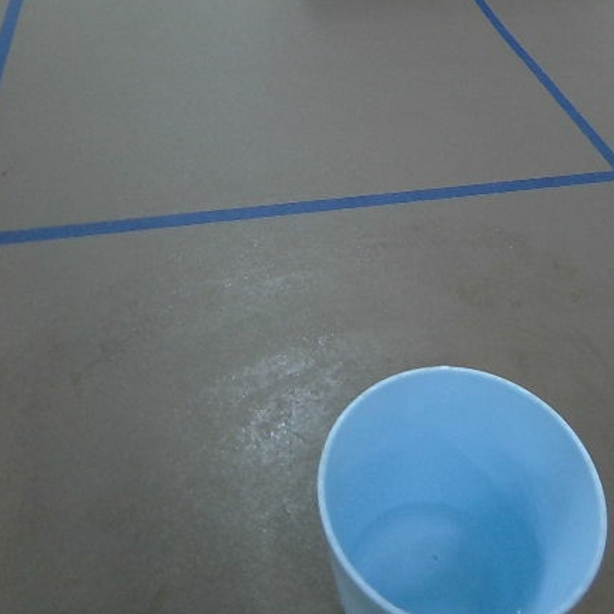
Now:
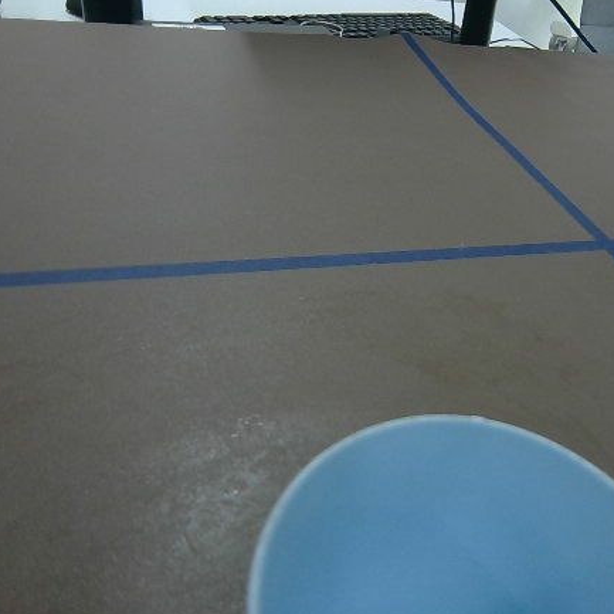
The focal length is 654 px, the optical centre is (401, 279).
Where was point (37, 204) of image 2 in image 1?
[133, 153]
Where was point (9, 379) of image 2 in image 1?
[143, 308]
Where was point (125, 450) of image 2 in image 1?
[238, 363]
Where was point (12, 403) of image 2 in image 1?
[149, 328]
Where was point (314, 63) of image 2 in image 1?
out of view
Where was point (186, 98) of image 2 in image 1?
[241, 35]
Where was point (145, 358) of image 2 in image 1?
[242, 289]
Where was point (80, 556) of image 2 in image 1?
[219, 439]
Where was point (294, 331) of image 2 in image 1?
[355, 264]
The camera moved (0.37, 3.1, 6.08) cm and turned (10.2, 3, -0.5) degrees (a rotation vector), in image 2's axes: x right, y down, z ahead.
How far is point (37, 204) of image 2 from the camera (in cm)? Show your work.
Same point in image 1: (133, 153)
Lens distortion: small
Without the rotation = (133, 153) rotated by (-10.2, -3, 0.5) degrees = (98, 267)
Parallax in y = 267 - 204 = 63 px
Pixels from centre = 267 - 279 = -12 px
Depth = (focal length * move down - pixels from centre * move ahead) / parallax = (654 * 3.1 - (-12) * 6.08) / 63 = (2027.4 - (-72.96)) / 63 = 2100.36 / 63 = 33.3 cm
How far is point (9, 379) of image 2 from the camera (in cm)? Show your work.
Same point in image 1: (143, 308)
Lens distortion: small
Without the rotation = (143, 308) rotated by (-10.2, -3, 0.5) degrees = (95, 426)
Parallax in x = 95 - 9 = 86 px
Pixels from centre = 95 - 401 = -306 px
Depth = (focal length * move right - pixels from centre * move ahead) / parallax = (654 * 0.37 - (-306) * 6.08) / 86 = (241.98 - (-1860.48)) / 86 = 2102.46 / 86 = 24.4 cm
